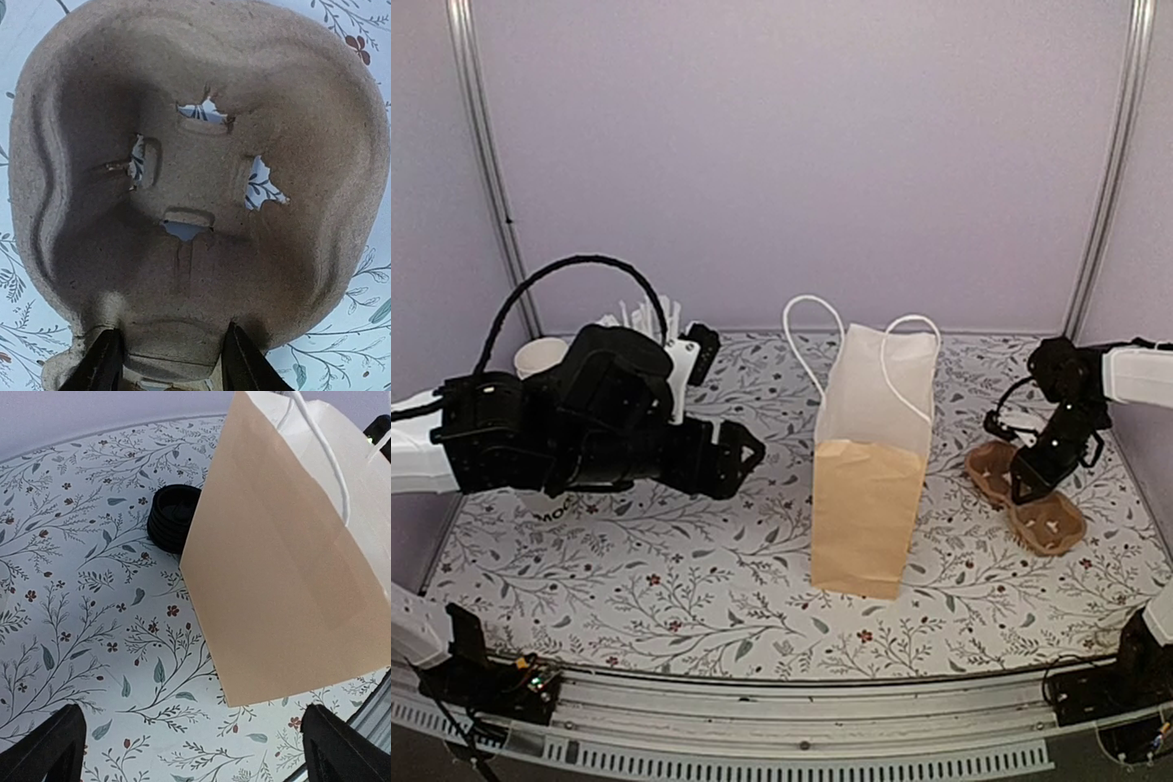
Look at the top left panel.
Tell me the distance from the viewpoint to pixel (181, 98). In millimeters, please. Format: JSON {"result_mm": 93}
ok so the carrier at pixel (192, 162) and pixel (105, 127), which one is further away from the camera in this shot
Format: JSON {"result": "carrier at pixel (192, 162)"}
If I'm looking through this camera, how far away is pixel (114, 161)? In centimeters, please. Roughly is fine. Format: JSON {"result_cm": 9}
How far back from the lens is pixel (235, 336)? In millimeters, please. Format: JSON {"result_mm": 83}
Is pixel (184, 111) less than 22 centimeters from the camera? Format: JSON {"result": true}
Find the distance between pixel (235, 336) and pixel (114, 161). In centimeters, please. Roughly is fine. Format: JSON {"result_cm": 7}
